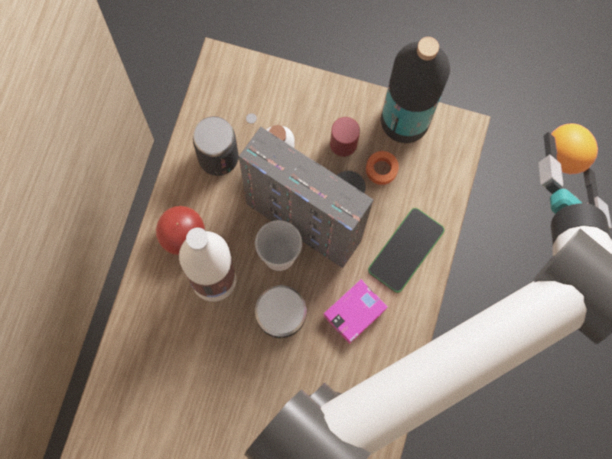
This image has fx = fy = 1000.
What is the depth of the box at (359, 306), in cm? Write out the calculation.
Actual size ≈ 8.8 cm
Edges: (336, 329), (374, 293)
Size in the image = √((374 - 336)² + (329 - 293)²) = 52 px
Depth = focal length × actual size / size in the image = 1000 × 8.8 / 52 = 169.2 cm
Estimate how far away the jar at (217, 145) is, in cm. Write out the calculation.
Actual size ≈ 7.1 cm
Edges: (195, 151), (235, 141)
Size in the image = √((235 - 195)² + (151 - 141)²) = 41 px
Depth = focal length × actual size / size in the image = 1000 × 7.1 / 41 = 173.2 cm
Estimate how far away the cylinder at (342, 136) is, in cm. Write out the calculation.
Actual size ≈ 4.8 cm
Edges: (330, 135), (358, 138)
Size in the image = √((358 - 330)² + (138 - 135)²) = 28 px
Depth = focal length × actual size / size in the image = 1000 × 4.8 / 28 = 171.4 cm
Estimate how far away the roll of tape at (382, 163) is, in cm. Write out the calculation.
Actual size ≈ 5.9 cm
Edges: (382, 151), (382, 184)
Size in the image = 184 - 151 = 33 px
Depth = focal length × actual size / size in the image = 1000 × 5.9 / 33 = 178.8 cm
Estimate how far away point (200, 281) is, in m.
1.518
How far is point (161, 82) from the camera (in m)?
2.601
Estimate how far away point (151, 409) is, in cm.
164.0
